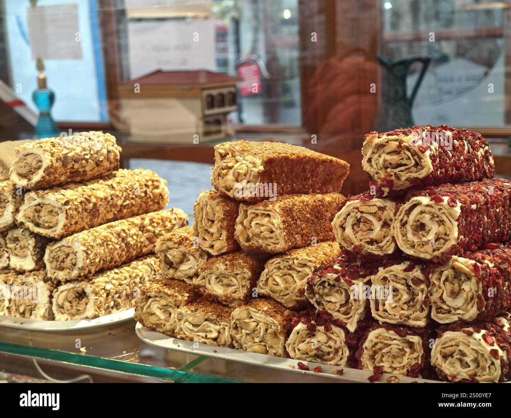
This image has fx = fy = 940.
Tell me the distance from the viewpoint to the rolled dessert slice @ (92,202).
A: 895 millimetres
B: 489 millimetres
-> A
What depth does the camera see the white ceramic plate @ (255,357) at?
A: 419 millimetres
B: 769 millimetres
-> B
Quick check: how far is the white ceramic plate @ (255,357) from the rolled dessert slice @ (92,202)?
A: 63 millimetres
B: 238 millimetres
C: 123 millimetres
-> B
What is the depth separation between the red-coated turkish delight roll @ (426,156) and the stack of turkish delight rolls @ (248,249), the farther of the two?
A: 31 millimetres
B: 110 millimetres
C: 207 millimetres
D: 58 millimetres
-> B
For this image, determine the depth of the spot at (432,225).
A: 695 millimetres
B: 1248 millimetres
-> A
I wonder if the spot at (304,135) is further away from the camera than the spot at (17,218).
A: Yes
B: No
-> A
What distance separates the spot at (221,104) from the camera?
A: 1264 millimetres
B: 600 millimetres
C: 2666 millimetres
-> A
